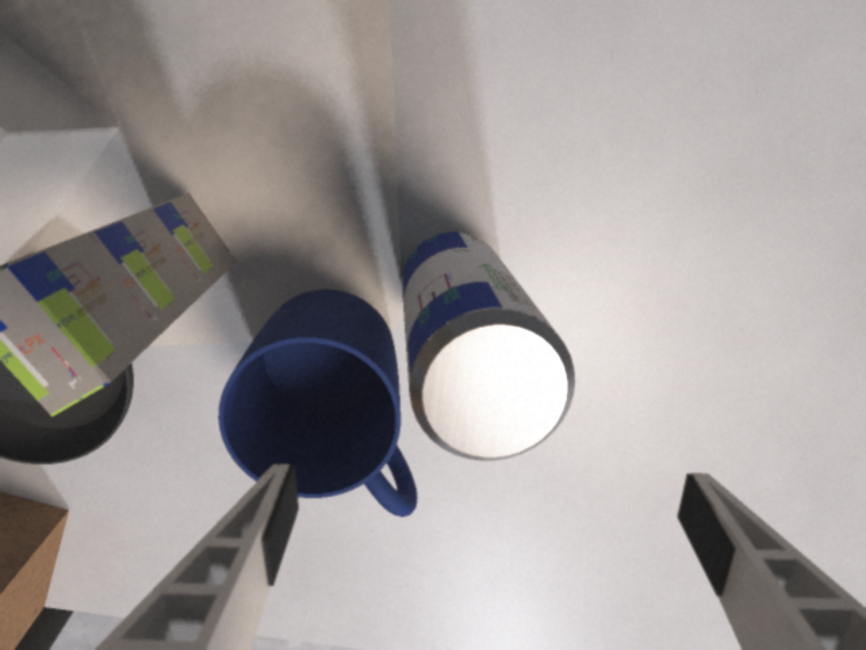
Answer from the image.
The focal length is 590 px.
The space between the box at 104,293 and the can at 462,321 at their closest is 8.3 centimetres.
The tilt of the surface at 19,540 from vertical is 0°.
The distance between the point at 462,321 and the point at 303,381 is 16.3 centimetres.
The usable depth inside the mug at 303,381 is 7.2 centimetres.
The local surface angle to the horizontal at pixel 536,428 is 1°.
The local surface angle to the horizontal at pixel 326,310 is 89°.
